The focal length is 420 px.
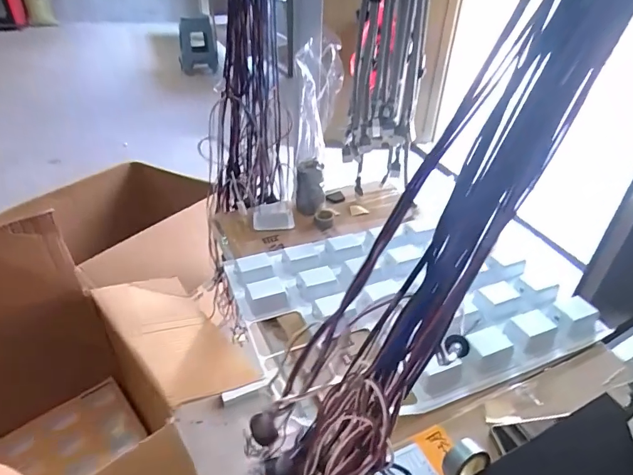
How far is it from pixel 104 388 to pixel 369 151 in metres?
0.83

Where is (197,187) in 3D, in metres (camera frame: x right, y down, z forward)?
(-0.347, -0.146, 1.218)

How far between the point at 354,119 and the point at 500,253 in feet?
1.19

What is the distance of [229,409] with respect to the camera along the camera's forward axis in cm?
115.1

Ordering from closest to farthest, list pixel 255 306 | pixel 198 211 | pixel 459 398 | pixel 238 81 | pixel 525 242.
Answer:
pixel 459 398 < pixel 255 306 < pixel 238 81 < pixel 525 242 < pixel 198 211

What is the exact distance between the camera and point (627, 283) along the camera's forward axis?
2.921ft

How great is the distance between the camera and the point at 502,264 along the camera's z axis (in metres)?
0.71

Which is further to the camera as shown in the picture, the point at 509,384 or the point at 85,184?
the point at 85,184

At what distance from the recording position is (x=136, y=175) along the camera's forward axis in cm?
119.4

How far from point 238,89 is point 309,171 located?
197 mm

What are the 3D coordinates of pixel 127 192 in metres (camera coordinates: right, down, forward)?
(-0.544, -0.131, 1.207)

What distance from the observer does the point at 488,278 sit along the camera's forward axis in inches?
27.03

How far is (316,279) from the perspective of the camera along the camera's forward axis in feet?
2.16

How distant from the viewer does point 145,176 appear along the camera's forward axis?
3.944ft

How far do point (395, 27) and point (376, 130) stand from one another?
0.18 meters

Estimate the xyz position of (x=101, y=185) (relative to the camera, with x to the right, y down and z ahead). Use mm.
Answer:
(-615, -148, 1202)

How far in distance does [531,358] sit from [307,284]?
330mm

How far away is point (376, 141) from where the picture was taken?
80.6 cm

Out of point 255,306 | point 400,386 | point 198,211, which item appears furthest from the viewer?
point 198,211

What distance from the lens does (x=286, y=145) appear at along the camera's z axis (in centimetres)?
88.2

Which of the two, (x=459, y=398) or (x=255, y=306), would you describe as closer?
(x=459, y=398)

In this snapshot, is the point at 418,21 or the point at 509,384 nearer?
the point at 509,384

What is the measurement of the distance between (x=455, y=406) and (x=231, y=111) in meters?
0.62
